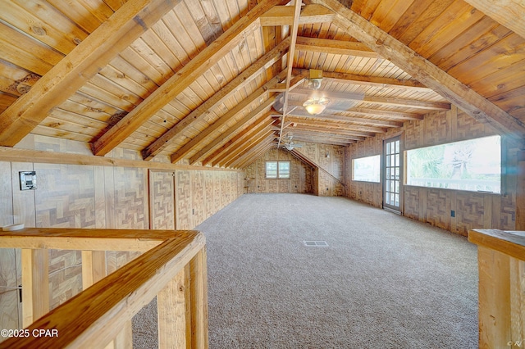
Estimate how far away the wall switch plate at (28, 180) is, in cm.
142.1
